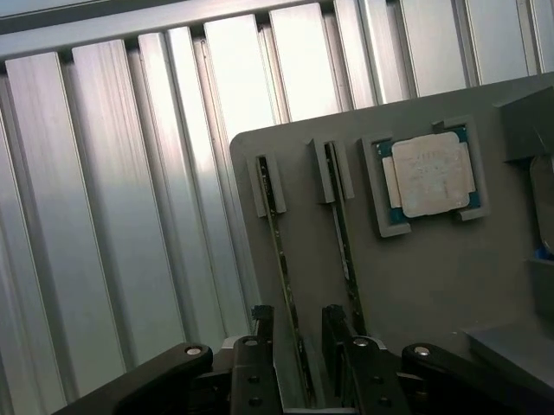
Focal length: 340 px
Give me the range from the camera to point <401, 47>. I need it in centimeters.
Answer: 20.7 centimeters
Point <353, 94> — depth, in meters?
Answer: 0.208 meters
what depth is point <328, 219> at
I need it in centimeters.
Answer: 19.7 centimeters
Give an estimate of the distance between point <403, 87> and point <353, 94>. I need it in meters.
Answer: 0.031 meters
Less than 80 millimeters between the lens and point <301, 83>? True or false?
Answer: False
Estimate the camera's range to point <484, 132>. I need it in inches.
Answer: 7.9 inches
